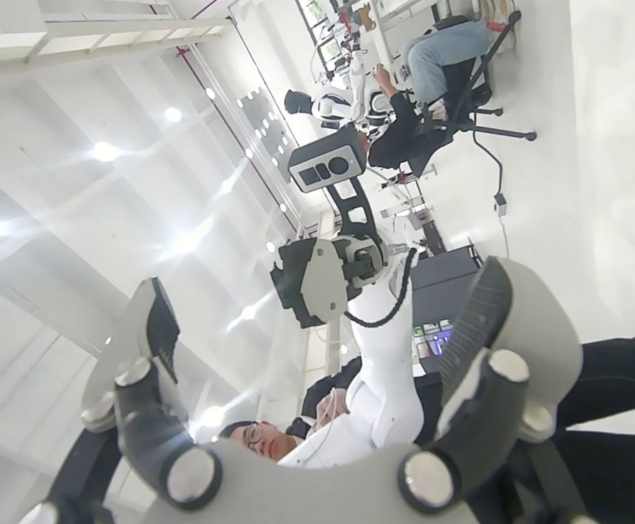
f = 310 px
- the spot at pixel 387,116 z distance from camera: 2.42 meters.
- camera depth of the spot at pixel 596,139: 0.27 meters.
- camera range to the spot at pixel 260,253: 6.69 meters.
